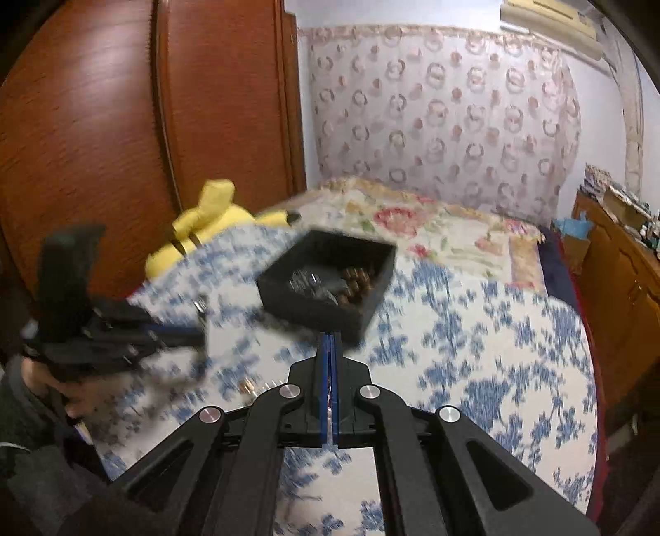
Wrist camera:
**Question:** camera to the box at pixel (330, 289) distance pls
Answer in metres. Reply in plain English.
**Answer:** The depth of the box at pixel (330, 289) is 0.328m.

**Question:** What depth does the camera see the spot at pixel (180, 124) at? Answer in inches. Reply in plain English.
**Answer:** The spot at pixel (180, 124) has a depth from the camera of 27.4in.

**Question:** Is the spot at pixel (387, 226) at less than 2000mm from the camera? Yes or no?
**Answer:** yes

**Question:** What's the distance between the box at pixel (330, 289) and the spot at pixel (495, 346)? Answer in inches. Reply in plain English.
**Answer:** Measured point to point, the box at pixel (330, 289) and the spot at pixel (495, 346) are 8.6in apart.

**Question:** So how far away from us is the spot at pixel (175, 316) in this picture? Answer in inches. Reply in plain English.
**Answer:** From the viewpoint of this photo, the spot at pixel (175, 316) is 12.3in away.

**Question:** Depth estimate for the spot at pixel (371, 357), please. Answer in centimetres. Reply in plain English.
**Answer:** Along the camera's viewing axis, the spot at pixel (371, 357) is 25.0cm out.

